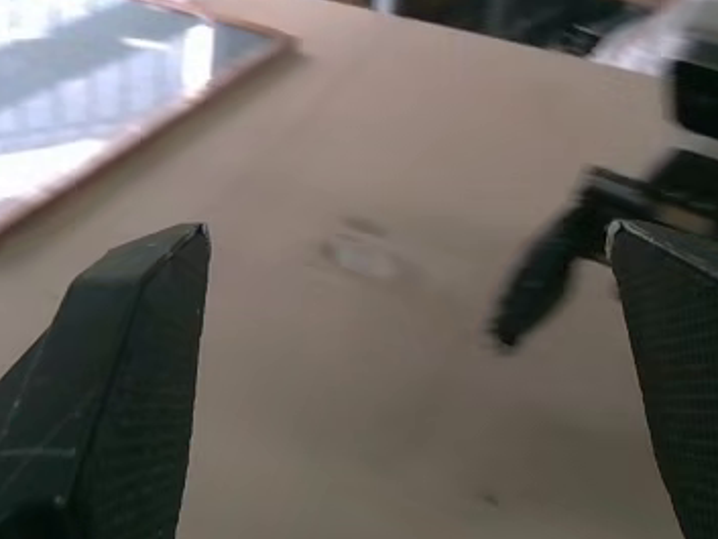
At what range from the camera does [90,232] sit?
0.420 m

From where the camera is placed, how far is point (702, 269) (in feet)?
0.265

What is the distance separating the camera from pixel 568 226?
1.074ft

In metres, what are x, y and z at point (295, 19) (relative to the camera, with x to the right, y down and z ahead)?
(-0.060, -0.240, 0.749)

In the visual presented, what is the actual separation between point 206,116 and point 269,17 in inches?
9.10

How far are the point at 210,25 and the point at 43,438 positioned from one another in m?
0.674

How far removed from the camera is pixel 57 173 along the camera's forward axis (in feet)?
1.480

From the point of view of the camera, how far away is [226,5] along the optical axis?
29.33 inches

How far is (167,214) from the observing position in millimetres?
447

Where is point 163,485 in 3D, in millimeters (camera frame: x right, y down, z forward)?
(-19, 21, 78)

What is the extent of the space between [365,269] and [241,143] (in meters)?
0.153

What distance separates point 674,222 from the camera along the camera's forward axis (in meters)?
0.309

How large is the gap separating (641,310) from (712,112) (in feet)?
0.743

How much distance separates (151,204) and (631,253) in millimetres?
384

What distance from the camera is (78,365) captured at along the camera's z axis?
6.8 cm

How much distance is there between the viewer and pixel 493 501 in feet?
0.950

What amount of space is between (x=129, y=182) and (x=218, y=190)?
5.3 centimetres

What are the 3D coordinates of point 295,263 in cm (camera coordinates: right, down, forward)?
(-3.4, -0.4, 42.7)
